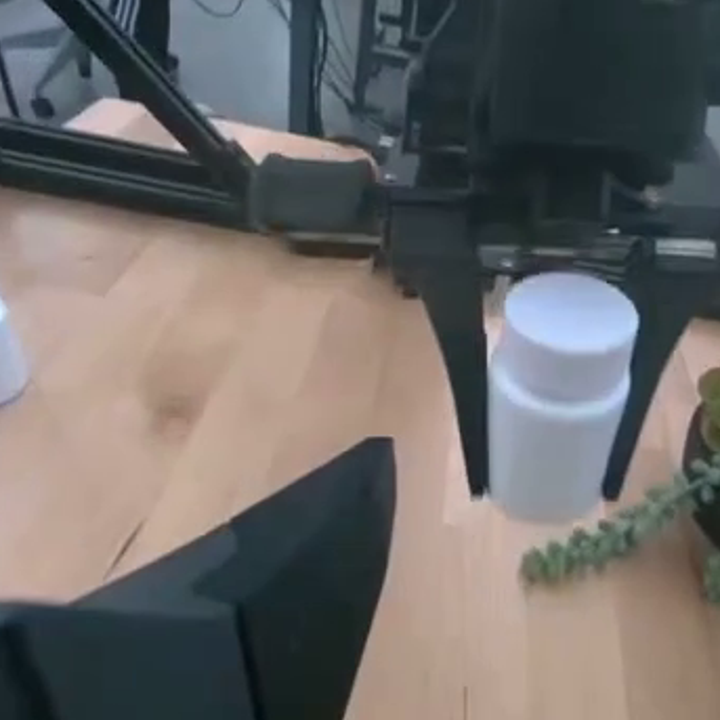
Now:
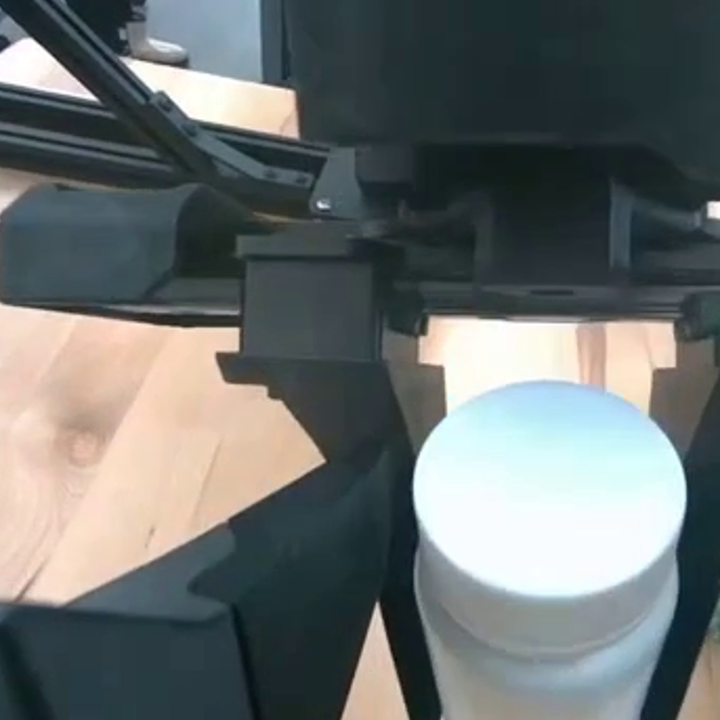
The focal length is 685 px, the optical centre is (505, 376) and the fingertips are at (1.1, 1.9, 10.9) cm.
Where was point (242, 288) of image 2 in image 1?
[388, 223]
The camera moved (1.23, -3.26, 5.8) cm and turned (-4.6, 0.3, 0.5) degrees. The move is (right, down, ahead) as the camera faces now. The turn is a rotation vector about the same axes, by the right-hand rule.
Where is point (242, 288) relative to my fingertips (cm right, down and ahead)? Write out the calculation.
Match in image 1: (388, 223)
Lens distortion: small
With the camera's turn undone = (388, 223) rotated by (4.6, -0.3, -0.5) degrees = (380, 165)
Disparity in x = 380 - 242 = 138 px
Pixels from centre = 380 - 505 = -125 px
Depth = (focal length * move right - pixels from centre * move ahead) / disparity = (685 * 1.23 - (-125) * 5.8) / 138 = (842.55 - (-725)) / 138 = 1567.55 / 138 = 11.4 cm
Right of the camera = (x - centre x) * depth / focal length = (242 - 505) * 11.4 / 685 = -4.4 cm
Down from the camera = (y - centre y) * depth / focal length = (288 - 376) * 11.4 / 685 = -1.5 cm
Offset = (right, down, depth) - fingertips = (-4.4, -1.5, 11.4) - (1.1, 1.9, 10.9) = (-5.5, -3.4, 0.5) cm
Between the fingers? no
